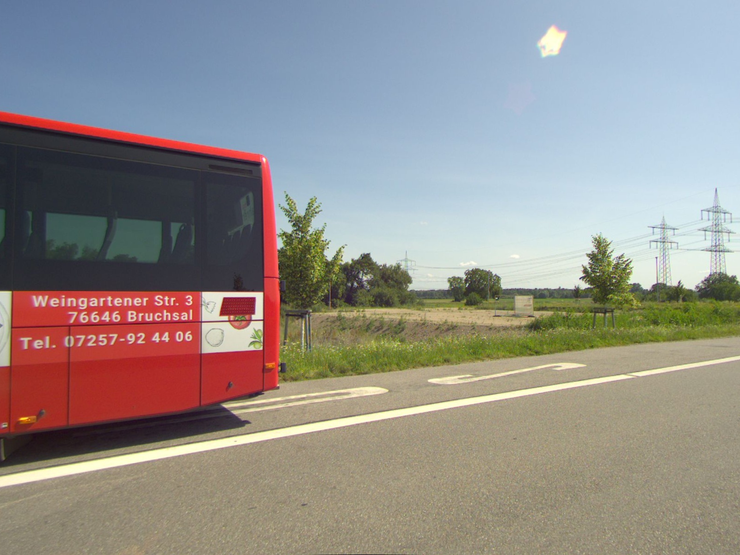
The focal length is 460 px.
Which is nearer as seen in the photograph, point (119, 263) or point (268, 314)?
point (119, 263)

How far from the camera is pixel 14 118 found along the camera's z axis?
156 inches

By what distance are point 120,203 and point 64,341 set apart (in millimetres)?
2772

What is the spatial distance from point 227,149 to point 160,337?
6.59ft

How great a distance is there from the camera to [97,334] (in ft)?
13.5

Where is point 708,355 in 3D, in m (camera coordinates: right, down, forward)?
(7.35, 1.63, 9.92)

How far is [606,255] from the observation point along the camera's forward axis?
16929mm

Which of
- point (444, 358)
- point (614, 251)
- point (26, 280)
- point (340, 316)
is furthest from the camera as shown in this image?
point (340, 316)

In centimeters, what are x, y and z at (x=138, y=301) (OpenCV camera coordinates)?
(-220, 22, 431)

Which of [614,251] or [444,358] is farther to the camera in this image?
[614,251]

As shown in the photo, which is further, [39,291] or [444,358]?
[444,358]

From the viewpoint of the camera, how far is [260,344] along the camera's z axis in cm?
493

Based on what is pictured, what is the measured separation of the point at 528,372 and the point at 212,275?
574 cm

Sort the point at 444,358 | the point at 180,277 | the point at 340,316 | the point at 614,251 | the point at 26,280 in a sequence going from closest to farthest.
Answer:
the point at 26,280
the point at 180,277
the point at 444,358
the point at 614,251
the point at 340,316

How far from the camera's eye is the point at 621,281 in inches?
693

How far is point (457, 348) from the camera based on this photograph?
11101mm

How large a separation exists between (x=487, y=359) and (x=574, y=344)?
4696 mm

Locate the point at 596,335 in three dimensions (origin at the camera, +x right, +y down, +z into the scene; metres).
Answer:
(6.96, 1.71, 14.02)

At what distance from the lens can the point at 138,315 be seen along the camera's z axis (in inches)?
169

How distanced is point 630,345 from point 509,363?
502cm

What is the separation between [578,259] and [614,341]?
5.50 meters

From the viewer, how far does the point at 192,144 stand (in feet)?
15.5

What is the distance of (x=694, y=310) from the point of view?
117 feet
